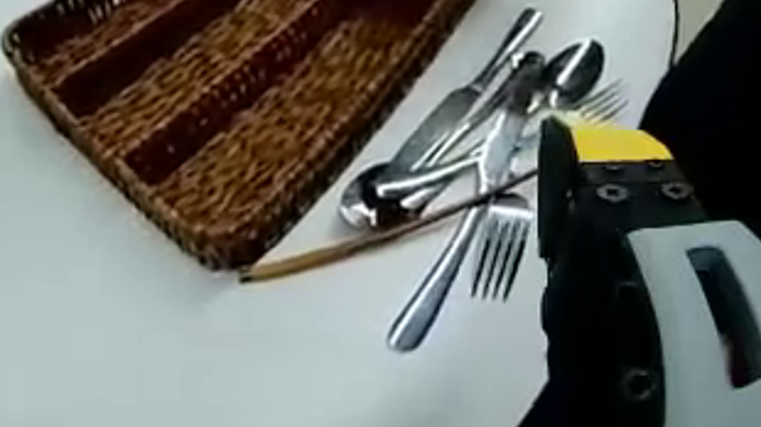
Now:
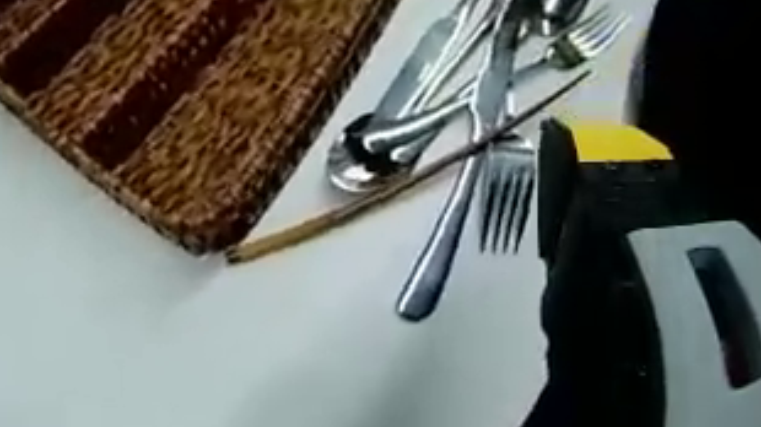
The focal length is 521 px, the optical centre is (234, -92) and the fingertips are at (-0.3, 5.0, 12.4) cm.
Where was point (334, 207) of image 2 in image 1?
[343, 240]
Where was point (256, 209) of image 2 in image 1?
[273, 236]
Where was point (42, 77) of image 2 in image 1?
[93, 104]
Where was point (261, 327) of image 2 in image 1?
[262, 340]
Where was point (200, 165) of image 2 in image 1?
[226, 194]
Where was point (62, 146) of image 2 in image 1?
[105, 160]
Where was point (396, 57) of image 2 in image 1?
[415, 117]
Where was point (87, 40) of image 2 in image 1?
[137, 77]
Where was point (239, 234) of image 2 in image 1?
[254, 255]
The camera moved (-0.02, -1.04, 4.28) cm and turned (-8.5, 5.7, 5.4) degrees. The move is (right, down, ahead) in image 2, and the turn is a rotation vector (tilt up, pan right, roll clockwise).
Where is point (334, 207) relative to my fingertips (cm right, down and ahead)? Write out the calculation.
In image 1: (343, 240)
Lens distortion: too large to triangulate
Estimated depth ≈ 23.7 cm
Right of the camera ≈ 5.3 cm
Down from the camera ≈ 15.7 cm
Offset = (right, down, depth) - fingertips = (5.3, 15.7, 23.7) - (-0.3, 5.0, 12.4) = (5.6, 10.7, 11.3) cm
Would closing now pinch that exact spot? no
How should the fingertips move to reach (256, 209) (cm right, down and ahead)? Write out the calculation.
In image 1: (273, 236)
Lens distortion: too large to triangulate
Estimated depth ≈ 23.2 cm
Right of the camera ≈ 1.1 cm
Down from the camera ≈ 15.3 cm
Offset = (right, down, depth) - fingertips = (1.1, 15.3, 23.2) - (-0.3, 5.0, 12.4) = (1.4, 10.3, 10.8) cm
Would closing now pinch that exact spot? no
